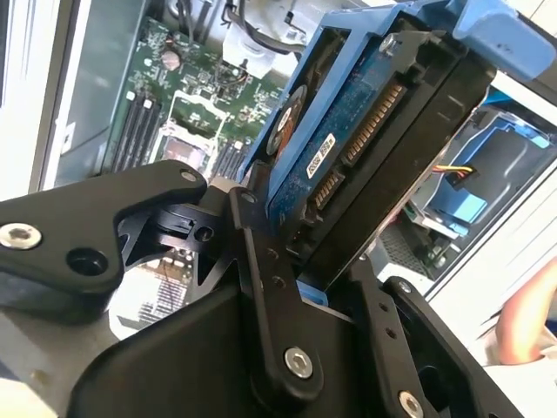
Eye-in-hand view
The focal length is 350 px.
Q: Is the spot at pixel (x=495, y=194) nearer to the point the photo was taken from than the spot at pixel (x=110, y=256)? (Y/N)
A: N.
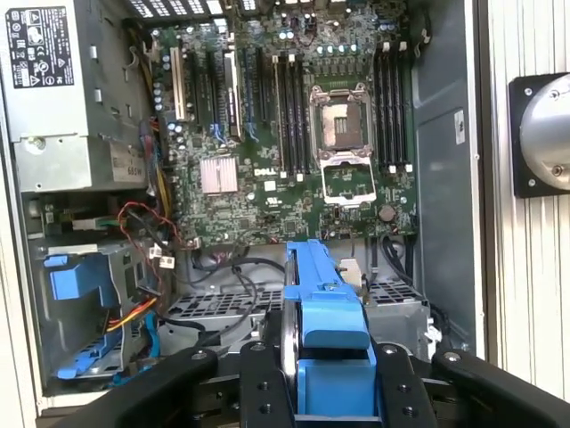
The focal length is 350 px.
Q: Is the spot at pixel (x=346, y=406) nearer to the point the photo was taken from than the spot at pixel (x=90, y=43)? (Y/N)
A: Y.
